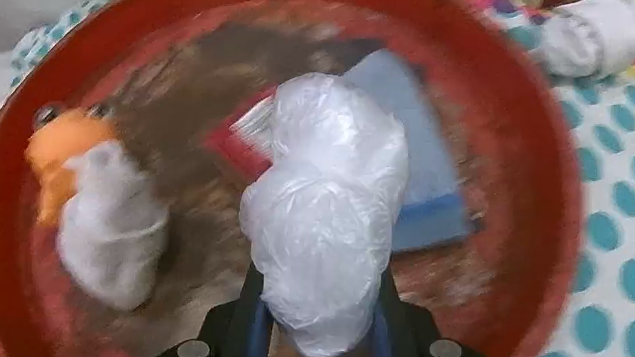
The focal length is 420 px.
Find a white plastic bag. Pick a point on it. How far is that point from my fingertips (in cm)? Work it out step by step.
Where the fingertips would meet: at (319, 274), depth ≈ 13.1 cm
White plastic bag: at (320, 213), depth ≈ 10.0 cm
Forward = object depth - fingertip depth = 10.0 - 13.1 = -3.1 cm
Right of the fingertips ≈ 0.0 cm
Down from the fingertips ≈ -2.3 cm
Distance = √(forward² + right² + down²) = √((-3.1)² + 0.0² + (-2.3)²) = 3.9 cm
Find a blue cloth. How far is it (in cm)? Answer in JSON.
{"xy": [433, 217], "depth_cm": 17.7}
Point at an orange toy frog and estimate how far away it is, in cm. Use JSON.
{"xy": [69, 134], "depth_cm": 18.9}
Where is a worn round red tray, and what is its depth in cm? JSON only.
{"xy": [183, 50], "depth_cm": 28.4}
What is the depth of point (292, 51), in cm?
27.8
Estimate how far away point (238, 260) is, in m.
0.196
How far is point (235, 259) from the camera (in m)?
0.197
